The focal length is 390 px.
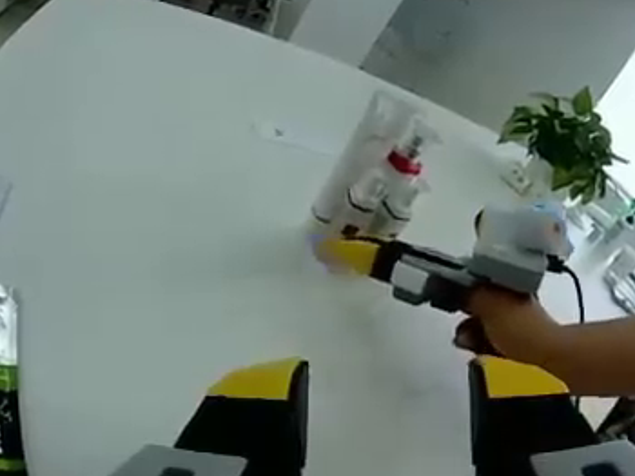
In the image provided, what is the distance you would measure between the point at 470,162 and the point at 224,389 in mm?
1047

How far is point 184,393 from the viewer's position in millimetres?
246

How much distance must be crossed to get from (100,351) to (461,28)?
3.41m

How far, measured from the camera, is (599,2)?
1.77 meters

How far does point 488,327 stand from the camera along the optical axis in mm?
284

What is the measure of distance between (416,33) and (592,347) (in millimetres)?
3576

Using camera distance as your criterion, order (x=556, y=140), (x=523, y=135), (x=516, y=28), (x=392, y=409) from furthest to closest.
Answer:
1. (x=516, y=28)
2. (x=523, y=135)
3. (x=556, y=140)
4. (x=392, y=409)

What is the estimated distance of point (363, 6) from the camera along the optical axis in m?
2.47

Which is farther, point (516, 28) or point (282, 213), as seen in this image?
point (516, 28)

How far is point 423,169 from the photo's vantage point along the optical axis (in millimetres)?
771

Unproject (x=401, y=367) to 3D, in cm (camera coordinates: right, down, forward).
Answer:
(7.7, 12.7, 35.2)

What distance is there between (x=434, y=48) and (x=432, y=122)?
2.36 meters

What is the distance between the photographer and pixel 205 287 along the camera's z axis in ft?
1.06

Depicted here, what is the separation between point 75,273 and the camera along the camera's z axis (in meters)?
0.26

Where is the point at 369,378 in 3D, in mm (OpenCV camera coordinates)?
(42, 127, 327)

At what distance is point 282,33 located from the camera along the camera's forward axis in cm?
261.4

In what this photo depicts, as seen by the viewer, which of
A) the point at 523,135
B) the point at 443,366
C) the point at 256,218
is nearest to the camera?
the point at 443,366

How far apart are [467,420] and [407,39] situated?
11.859ft

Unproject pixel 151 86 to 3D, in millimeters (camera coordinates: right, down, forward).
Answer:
(-259, -214, 507)

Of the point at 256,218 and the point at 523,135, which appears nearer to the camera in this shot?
the point at 256,218

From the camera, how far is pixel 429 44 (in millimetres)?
3020

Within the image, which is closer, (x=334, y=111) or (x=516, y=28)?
(x=334, y=111)

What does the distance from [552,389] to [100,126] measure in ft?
1.57
